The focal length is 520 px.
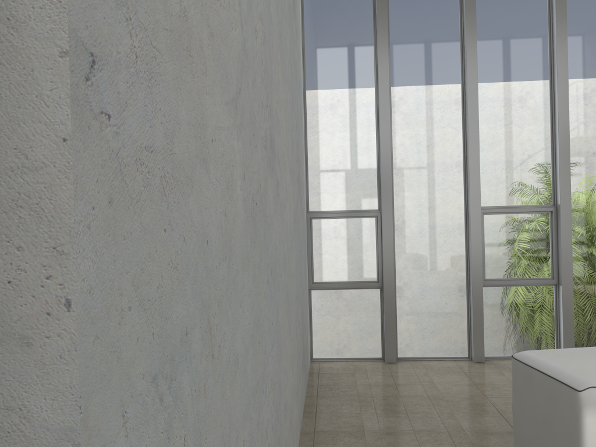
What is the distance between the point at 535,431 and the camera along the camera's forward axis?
2.86m

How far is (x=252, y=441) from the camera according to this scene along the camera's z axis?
160cm

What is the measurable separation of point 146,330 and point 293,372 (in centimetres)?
268

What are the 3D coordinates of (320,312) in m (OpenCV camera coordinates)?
(0.25, 0.97, 5.61)

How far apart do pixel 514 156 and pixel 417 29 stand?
1.71 metres

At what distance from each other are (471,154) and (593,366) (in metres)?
2.81

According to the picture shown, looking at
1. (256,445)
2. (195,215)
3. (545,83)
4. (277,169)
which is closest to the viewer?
(195,215)

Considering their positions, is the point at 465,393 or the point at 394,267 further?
the point at 394,267

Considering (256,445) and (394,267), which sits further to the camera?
(394,267)

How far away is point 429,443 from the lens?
11.5 ft

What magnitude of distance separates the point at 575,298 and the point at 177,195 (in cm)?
560

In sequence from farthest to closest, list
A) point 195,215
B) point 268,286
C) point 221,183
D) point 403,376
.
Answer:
1. point 403,376
2. point 268,286
3. point 221,183
4. point 195,215

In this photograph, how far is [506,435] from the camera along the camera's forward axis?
11.8 feet

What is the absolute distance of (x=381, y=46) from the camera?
17.8ft

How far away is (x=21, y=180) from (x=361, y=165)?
517 centimetres

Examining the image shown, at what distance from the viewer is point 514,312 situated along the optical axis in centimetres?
548

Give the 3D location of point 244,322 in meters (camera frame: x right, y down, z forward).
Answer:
(-0.16, 0.29, 1.51)

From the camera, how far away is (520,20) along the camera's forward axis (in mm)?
5449

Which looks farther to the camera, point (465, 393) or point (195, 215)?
point (465, 393)

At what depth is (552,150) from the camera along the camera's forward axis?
5.43m

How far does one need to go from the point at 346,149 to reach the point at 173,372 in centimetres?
491

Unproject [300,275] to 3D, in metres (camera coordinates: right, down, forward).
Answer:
(0.02, 0.42, 4.19)

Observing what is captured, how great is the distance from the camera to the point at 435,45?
5.51 m
